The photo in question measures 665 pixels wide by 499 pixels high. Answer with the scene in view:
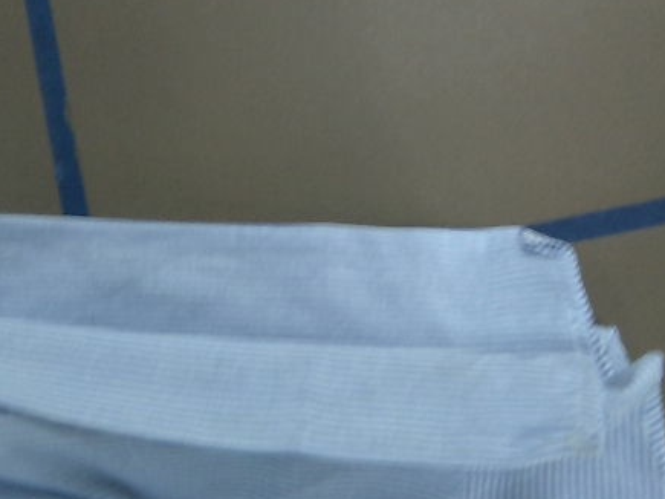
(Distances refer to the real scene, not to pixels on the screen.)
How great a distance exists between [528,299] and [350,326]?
6.4 centimetres

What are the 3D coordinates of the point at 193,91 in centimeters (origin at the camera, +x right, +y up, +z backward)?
(-5.3, 6.0, -26.9)

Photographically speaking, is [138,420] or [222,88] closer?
[138,420]

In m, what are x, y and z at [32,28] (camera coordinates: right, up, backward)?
(-0.117, 0.087, -0.278)

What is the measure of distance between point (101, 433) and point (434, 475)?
0.368ft

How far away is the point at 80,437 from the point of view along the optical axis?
0.24m

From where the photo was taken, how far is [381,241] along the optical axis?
25.5 centimetres

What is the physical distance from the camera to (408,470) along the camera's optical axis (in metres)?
0.23

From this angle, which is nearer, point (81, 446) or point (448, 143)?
point (81, 446)

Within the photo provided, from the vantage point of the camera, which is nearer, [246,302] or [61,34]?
[246,302]

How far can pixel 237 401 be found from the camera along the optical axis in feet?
0.78

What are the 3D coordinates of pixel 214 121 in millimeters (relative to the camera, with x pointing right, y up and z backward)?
(-44, 48, -267)

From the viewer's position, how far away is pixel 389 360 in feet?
0.80

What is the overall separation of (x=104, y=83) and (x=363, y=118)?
101 mm

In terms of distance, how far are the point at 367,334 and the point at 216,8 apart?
139 mm

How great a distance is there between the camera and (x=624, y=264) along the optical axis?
25.5cm

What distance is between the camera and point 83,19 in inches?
10.93

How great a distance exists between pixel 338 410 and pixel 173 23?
160 mm

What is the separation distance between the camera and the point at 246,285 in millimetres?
252

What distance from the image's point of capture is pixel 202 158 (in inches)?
10.43

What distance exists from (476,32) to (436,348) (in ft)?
0.40
